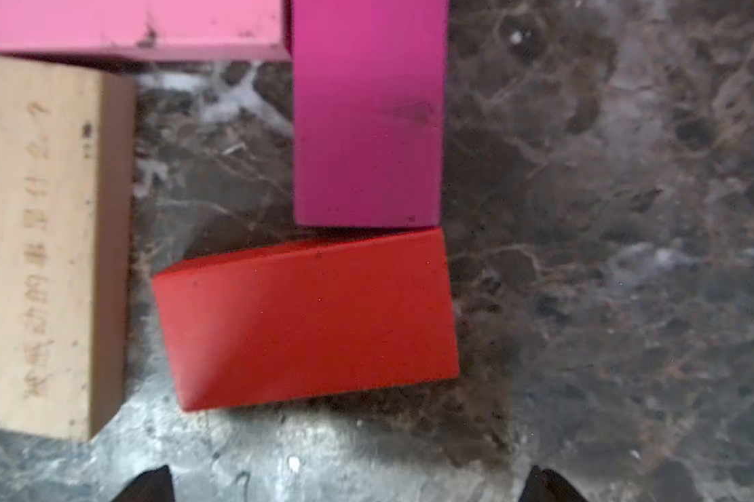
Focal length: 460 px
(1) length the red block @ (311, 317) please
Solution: 6.0 cm
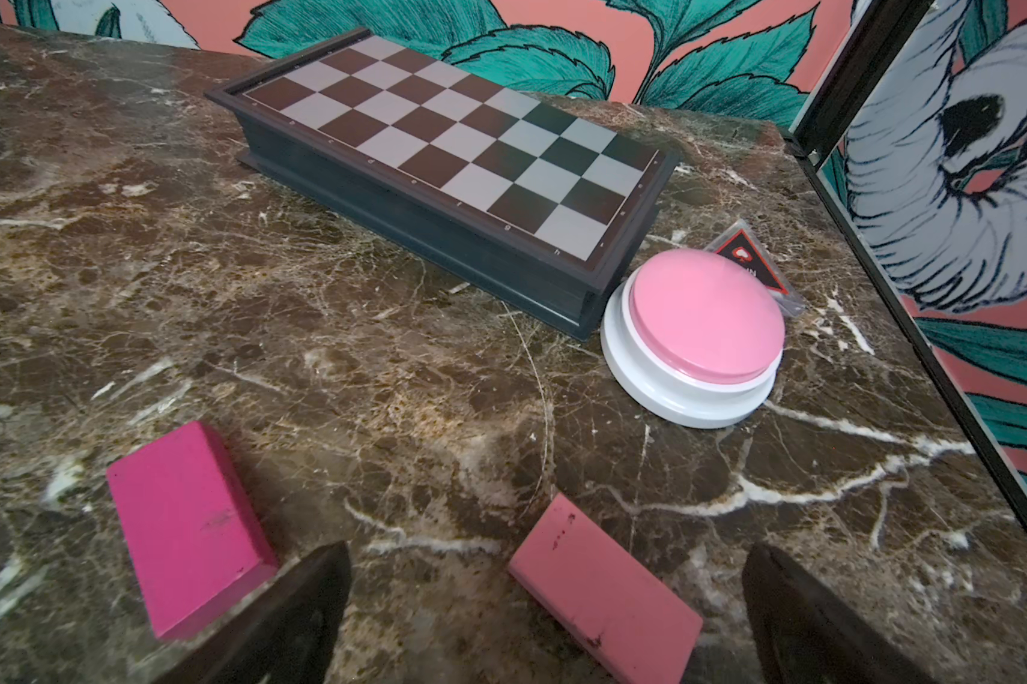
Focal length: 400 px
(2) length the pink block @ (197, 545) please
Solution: 6.2 cm
